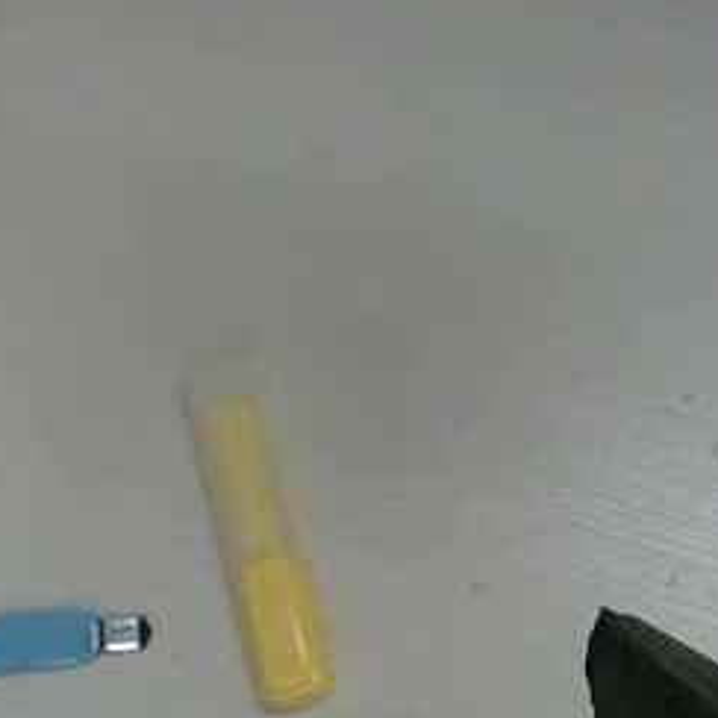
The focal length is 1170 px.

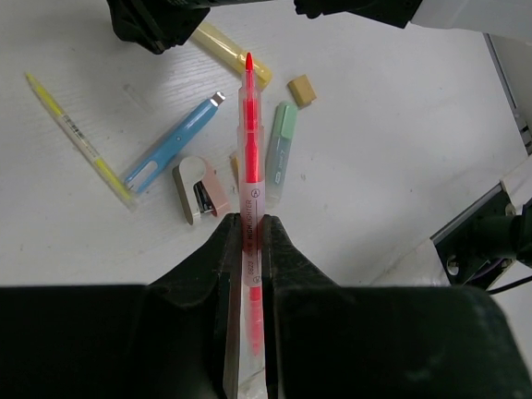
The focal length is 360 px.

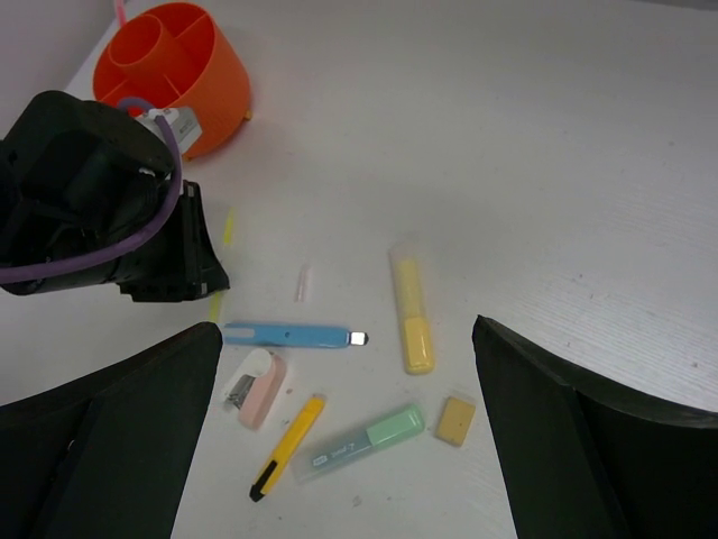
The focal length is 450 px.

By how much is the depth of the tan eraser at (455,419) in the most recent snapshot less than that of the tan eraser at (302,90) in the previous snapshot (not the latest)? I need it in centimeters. 7.5 cm.
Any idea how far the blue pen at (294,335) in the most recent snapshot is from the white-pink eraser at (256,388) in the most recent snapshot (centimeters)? 5.7 cm.
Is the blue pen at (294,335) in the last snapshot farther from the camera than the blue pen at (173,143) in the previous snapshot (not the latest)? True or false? True.
